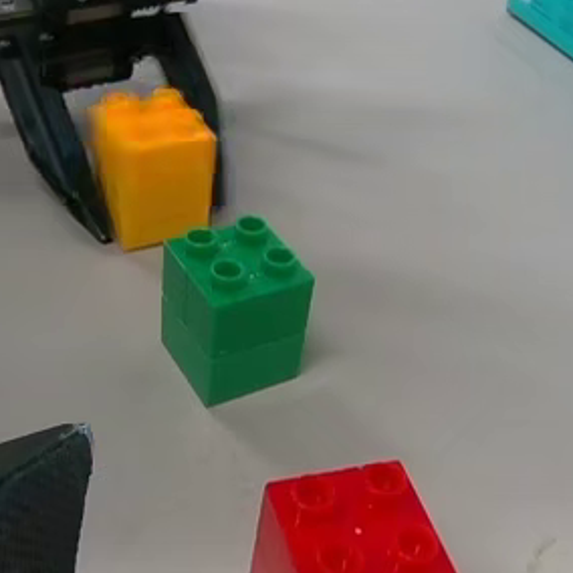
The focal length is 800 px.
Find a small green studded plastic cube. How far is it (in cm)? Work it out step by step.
Position in the image: (241, 291)
Edge pixels: (164, 303), (306, 269)
Span in pixels = √((306 - 164)² + (303 - 269)²) = 146 px
Physical span ≈ 4.0 cm
Depth = focal length · physical span / span in pixels = 800 · 4.0 / 146 = 21.9 cm
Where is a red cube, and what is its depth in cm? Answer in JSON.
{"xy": [352, 569], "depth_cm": 14.7}
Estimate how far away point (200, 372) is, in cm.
21.6
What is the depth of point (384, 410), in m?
0.23
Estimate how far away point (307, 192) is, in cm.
30.0
